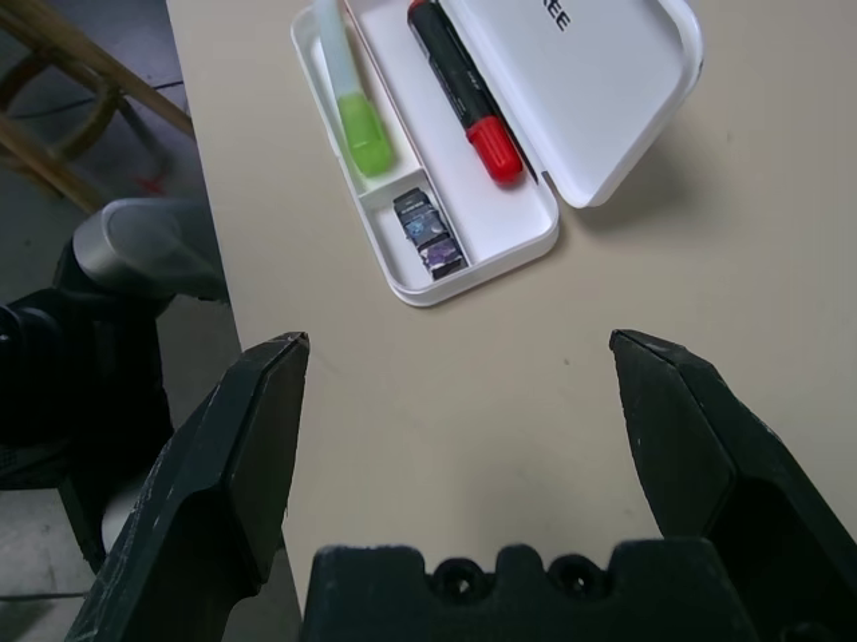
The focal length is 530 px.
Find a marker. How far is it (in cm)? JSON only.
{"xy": [469, 94], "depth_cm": 26.5}
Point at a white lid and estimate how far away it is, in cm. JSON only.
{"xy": [587, 76], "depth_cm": 21.4}
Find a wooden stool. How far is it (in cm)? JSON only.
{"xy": [102, 80], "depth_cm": 107.0}
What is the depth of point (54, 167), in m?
1.060
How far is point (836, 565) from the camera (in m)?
0.064
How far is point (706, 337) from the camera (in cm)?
22.0
